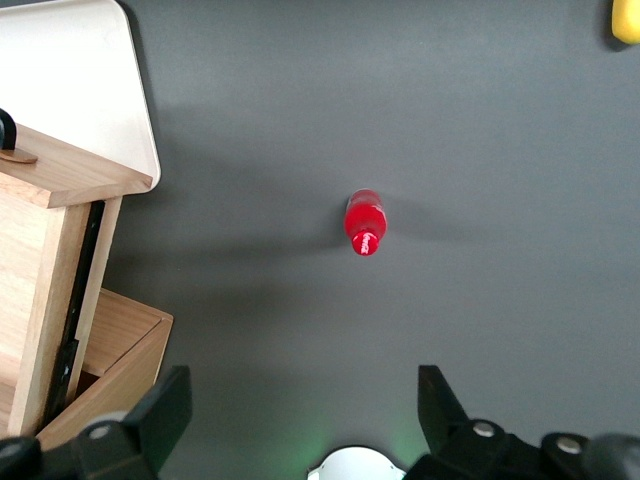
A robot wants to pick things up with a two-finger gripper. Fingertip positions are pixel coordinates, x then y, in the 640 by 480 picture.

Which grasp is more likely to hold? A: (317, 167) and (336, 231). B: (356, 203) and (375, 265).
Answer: B

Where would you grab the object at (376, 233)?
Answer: [[336, 251], [387, 209]]

